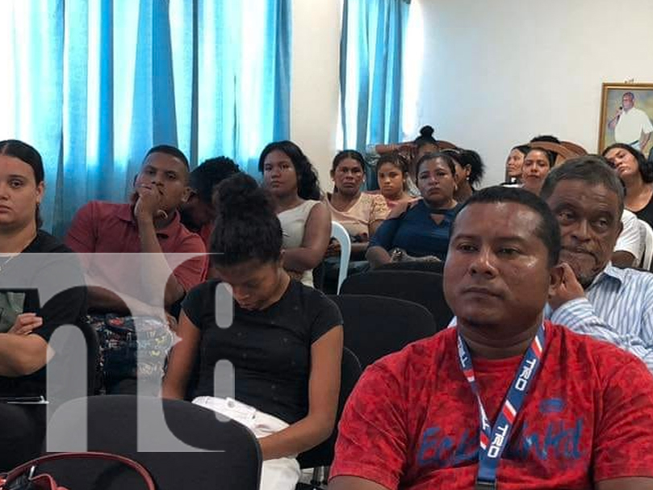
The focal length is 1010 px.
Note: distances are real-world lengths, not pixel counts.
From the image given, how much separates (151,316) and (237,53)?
2.26 metres

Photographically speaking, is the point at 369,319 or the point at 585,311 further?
the point at 369,319

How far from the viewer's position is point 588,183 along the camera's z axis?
7.66 feet

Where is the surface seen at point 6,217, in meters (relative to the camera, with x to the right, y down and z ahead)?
(-0.94, -0.08, 2.93)

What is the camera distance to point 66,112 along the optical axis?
3.97 m

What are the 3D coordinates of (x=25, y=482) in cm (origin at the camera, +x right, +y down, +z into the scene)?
(-52, 41, 173)

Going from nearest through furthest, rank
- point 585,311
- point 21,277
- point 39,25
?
point 585,311 → point 21,277 → point 39,25

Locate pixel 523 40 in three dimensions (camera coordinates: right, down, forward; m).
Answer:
(1.55, -1.62, 8.15)

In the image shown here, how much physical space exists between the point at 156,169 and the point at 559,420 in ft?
8.84

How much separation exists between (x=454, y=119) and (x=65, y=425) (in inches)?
263

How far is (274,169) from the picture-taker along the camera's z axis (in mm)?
4914

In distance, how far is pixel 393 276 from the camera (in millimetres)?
3385

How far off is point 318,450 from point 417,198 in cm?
309

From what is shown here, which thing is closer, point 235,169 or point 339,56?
point 235,169

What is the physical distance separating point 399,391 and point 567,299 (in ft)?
1.86

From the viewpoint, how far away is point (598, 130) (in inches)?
316

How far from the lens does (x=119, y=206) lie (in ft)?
13.0

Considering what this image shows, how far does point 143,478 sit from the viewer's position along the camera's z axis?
184 cm

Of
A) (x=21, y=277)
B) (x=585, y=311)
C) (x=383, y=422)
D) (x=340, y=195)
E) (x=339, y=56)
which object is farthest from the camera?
(x=339, y=56)

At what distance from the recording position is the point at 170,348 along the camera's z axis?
10.4 feet

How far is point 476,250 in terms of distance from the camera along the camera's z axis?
1718 millimetres

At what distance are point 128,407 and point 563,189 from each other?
1.09 m

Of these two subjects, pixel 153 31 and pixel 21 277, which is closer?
pixel 21 277
